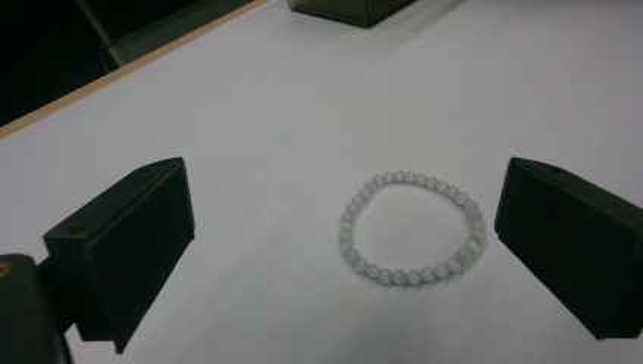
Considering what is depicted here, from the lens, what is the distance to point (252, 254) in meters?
0.163

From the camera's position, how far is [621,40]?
0.723 feet

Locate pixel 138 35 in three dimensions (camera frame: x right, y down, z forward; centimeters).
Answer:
(-82.8, -66.4, 147.9)

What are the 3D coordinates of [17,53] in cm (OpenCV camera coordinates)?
(-117.8, -49.7, 126.8)

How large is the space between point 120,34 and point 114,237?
1.706 metres

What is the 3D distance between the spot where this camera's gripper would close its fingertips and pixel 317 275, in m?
0.055

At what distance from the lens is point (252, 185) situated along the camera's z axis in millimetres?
199

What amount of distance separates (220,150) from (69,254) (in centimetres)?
17.7

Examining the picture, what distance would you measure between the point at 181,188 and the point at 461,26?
0.284 meters

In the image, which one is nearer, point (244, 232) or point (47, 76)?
point (244, 232)

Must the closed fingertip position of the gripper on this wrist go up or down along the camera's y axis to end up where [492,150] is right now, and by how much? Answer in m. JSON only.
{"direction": "up", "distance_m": 0.019}

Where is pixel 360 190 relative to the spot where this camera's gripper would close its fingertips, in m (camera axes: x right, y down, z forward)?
(0.011, 0.002, 0.063)

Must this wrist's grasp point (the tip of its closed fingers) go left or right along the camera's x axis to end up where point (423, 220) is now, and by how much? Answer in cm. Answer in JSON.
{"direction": "right", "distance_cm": 3.8}

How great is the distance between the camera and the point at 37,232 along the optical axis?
0.691ft

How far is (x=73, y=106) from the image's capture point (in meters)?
0.338

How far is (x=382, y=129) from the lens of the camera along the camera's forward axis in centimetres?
20.9

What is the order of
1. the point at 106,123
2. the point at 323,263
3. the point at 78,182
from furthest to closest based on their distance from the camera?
the point at 106,123, the point at 78,182, the point at 323,263

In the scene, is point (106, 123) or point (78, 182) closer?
point (78, 182)

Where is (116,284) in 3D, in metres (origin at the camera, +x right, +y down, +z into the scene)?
(-0.040, 0.020, 0.064)

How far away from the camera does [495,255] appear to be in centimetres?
13.7

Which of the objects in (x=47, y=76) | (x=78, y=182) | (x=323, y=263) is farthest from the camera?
(x=47, y=76)

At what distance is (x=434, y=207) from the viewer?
0.160m

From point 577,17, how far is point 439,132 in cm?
17.1

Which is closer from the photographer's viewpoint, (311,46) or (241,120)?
(241,120)

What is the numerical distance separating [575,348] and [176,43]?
1.521 feet

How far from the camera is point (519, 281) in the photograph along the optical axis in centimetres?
12.7

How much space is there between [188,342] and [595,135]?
22.0 centimetres
